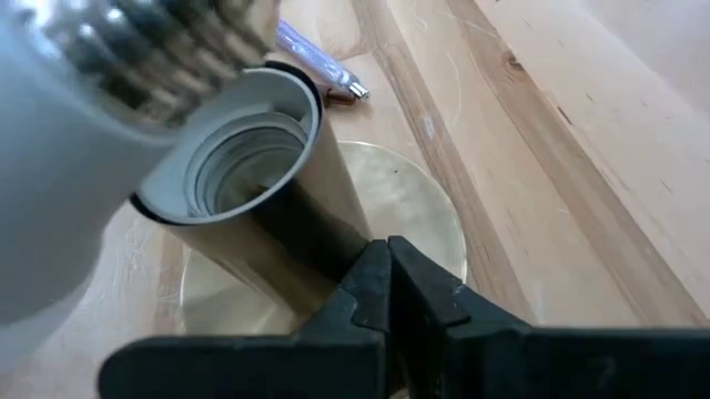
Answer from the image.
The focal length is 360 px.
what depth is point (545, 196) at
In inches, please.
Around 5.2 in.
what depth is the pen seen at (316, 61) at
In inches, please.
Around 7.3 in.
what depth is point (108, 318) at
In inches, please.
Around 5.6 in.
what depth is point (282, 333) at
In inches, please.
Around 5.0 in.
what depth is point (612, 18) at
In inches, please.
Around 6.7 in.
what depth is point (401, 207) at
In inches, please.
Around 5.6 in.
